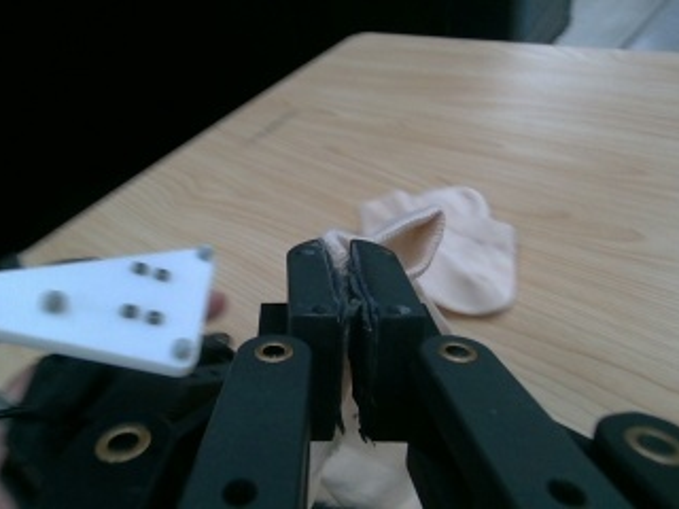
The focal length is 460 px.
Q1. Of the spot at column 480, row 334 and the spot at column 370, row 329, which has the smaller depth?
A1. the spot at column 370, row 329

Q2. Given the spot at column 622, row 384 and the spot at column 673, row 198, return the one closer to the camera.
A2. the spot at column 622, row 384

Q3. Work out which of the spot at column 499, row 164 and the spot at column 518, row 45 is closer to the camera.
A3. the spot at column 499, row 164

Q4. How much distance lies between the spot at column 370, row 329 and the spot at column 480, row 334, point to point? Give it in cm.
A4. 20.0 centimeters

Q5. What distance is the spot at column 493, row 155 from the camera at? Give it in cm.
A5. 37.6 centimeters

